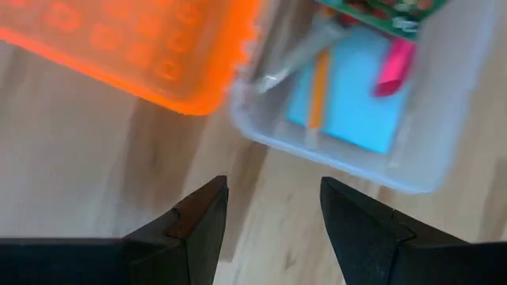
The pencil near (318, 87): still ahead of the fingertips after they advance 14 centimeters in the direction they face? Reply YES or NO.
NO
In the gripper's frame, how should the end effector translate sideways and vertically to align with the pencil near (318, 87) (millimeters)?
Aligning the claw with the pencil near (318, 87) in the tool frame takes 31 millimeters right and 34 millimeters up.
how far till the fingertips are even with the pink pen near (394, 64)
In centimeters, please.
Estimated 8.4 centimeters.
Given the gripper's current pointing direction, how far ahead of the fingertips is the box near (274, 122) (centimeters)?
7.0 centimeters forward.
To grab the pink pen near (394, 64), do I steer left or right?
From what I can see, right.
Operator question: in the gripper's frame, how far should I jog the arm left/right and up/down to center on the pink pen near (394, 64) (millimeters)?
It's 83 millimeters right and 48 millimeters up in the gripper's frame.
